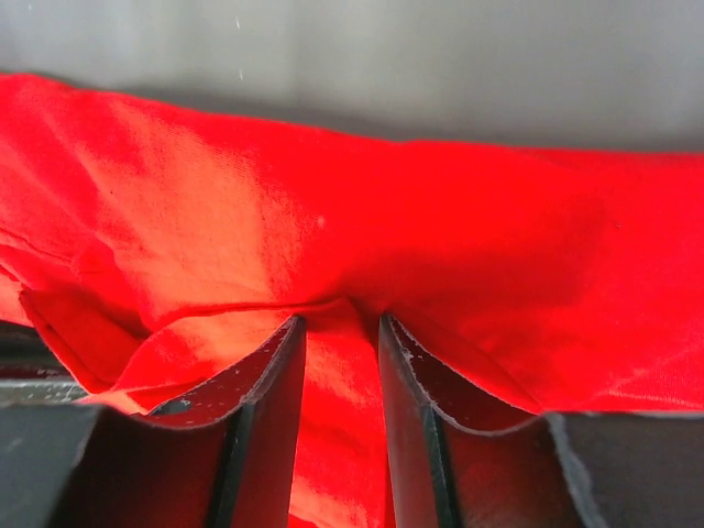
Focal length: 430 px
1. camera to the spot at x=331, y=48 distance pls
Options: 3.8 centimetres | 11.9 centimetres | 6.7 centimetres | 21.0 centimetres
11.9 centimetres
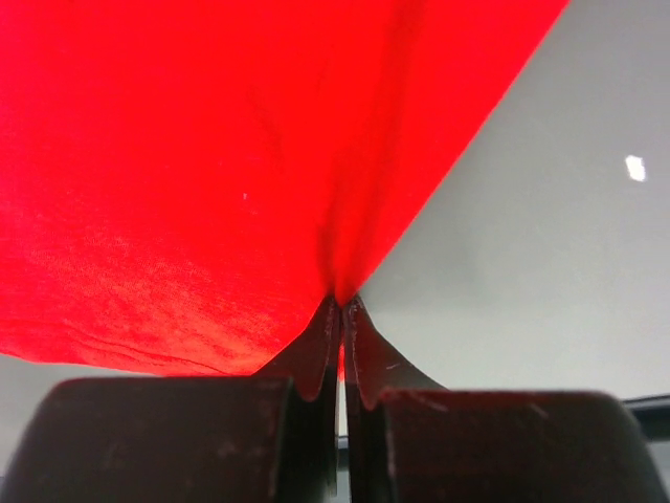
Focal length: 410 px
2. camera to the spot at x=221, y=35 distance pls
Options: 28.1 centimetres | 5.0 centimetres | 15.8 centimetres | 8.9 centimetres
8.9 centimetres
